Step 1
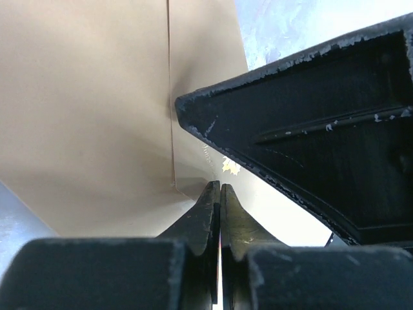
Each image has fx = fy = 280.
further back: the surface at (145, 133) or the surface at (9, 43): surface at (145, 133)
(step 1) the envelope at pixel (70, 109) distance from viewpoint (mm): 98
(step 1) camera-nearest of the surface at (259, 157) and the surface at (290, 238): surface at (259, 157)
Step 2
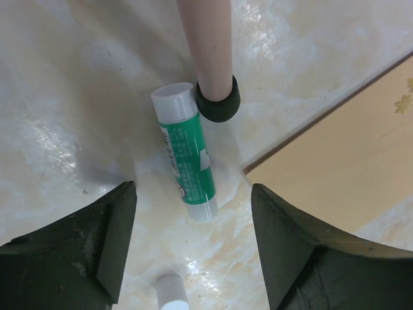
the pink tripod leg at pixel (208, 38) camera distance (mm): 74
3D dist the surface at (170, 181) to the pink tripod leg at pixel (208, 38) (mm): 97
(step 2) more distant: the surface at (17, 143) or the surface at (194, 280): surface at (194, 280)
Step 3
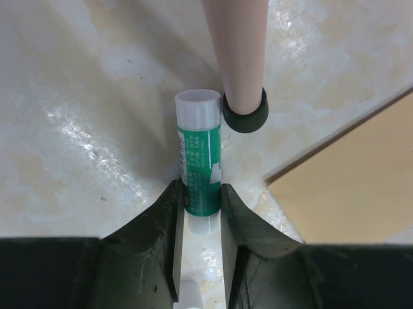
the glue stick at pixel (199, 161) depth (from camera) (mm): 124
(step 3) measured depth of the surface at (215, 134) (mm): 121
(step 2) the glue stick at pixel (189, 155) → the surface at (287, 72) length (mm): 68
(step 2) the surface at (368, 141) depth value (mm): 183
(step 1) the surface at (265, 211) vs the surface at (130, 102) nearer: surface at (130, 102)
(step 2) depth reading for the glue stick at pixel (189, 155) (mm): 131
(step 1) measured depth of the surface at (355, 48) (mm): 75
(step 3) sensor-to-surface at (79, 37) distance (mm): 108
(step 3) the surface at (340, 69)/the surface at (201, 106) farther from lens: surface at (340, 69)
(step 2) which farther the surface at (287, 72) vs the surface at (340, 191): surface at (340, 191)
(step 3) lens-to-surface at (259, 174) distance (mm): 158
